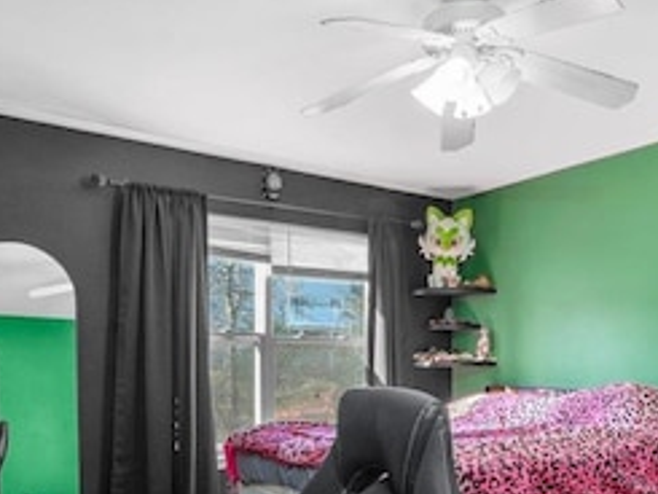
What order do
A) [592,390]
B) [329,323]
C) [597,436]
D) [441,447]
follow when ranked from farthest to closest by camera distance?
[329,323] > [592,390] > [597,436] > [441,447]

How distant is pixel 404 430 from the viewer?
136 cm

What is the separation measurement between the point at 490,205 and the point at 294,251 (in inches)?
60.8

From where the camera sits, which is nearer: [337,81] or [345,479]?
[345,479]

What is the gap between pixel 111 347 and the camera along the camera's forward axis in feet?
13.2

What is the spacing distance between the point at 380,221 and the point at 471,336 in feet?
3.77

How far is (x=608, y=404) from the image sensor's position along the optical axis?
3.72 meters

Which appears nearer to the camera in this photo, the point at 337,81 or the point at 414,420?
the point at 414,420

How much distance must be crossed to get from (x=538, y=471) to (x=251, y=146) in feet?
8.32

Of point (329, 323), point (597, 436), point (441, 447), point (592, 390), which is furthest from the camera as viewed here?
point (329, 323)

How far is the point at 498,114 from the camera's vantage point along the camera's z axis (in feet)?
12.7

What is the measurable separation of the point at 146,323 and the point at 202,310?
371 millimetres

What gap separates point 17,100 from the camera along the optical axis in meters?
3.72

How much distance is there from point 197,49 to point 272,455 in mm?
1810

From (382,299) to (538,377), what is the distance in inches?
48.5

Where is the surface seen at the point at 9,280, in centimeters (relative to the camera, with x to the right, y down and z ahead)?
(-167, 21, 381)

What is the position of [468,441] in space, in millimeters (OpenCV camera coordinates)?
(699, 982, 3402)

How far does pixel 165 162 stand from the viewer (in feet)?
14.5

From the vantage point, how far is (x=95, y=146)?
4.18 m

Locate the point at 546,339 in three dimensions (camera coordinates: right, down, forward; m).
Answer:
(1.50, 0.67, 4.81)

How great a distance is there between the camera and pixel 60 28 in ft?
9.65

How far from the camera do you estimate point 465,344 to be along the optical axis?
5481 millimetres

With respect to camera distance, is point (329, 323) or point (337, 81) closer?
point (337, 81)
